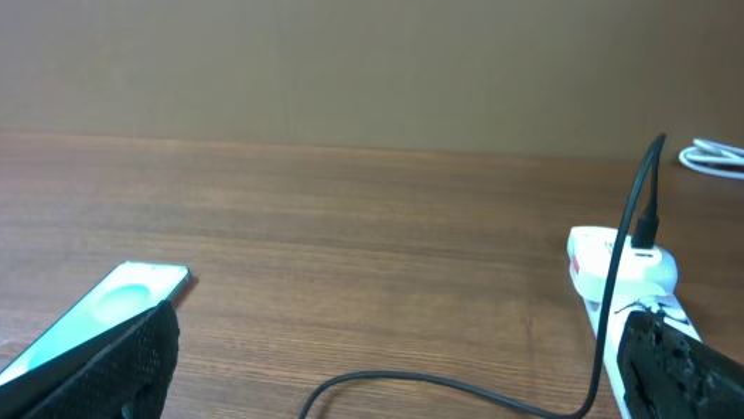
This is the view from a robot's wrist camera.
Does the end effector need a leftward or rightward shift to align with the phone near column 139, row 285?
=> left
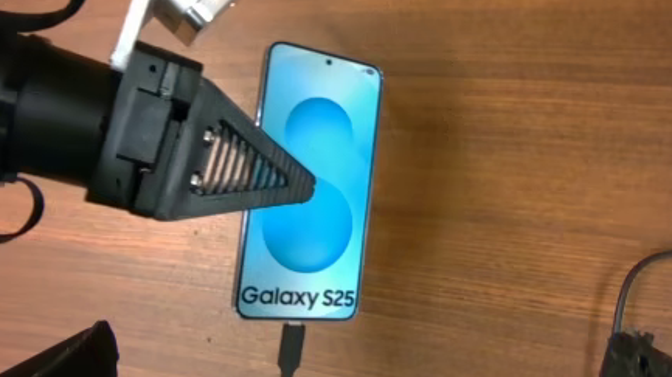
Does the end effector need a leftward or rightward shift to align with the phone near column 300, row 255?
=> left
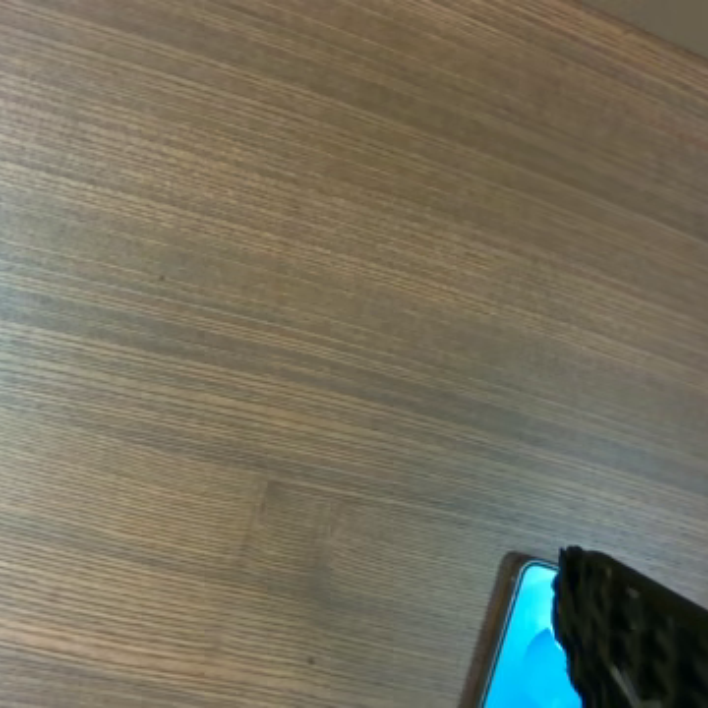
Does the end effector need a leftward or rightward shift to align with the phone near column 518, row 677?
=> right
